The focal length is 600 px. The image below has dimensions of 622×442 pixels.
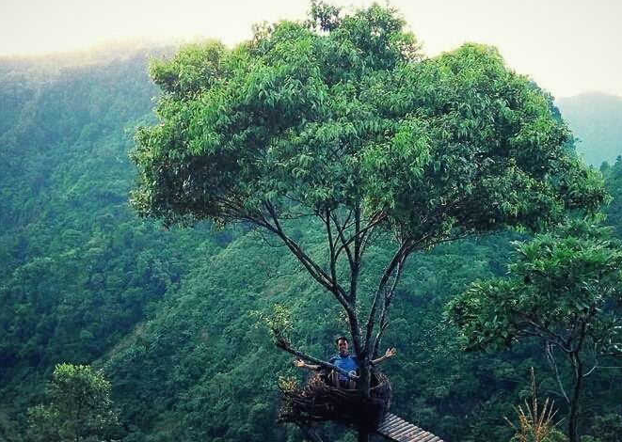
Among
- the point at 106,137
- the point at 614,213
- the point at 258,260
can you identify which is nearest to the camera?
the point at 614,213

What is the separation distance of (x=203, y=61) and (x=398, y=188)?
2.67 m

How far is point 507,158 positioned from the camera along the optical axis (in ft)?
20.1

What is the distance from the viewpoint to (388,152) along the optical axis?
5.45 metres

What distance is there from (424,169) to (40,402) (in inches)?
948

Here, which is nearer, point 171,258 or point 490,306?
point 490,306

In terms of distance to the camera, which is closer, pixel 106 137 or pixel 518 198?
pixel 518 198

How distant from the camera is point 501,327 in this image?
6.53 metres

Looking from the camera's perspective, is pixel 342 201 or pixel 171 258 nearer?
pixel 342 201

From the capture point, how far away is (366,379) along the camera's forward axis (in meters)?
6.55

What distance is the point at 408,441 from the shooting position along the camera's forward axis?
6396 millimetres

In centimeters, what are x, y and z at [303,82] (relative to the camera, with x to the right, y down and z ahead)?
(-7, -136, 594)

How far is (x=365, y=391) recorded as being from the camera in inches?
254

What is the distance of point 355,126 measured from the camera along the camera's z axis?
5.91 m

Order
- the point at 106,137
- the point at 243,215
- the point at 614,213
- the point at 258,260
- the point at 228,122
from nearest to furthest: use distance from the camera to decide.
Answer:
1. the point at 228,122
2. the point at 243,215
3. the point at 614,213
4. the point at 258,260
5. the point at 106,137

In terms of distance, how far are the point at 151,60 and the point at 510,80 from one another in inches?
152

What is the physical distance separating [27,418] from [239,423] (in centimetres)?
956

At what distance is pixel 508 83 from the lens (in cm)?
625

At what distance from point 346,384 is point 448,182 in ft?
8.33

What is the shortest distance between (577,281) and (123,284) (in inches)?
1082

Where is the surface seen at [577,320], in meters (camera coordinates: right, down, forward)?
(3.13, 1.17, 7.07)

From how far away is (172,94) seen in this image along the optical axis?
21.9ft

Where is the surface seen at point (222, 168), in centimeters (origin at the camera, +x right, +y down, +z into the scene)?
(-90, -53, 618)
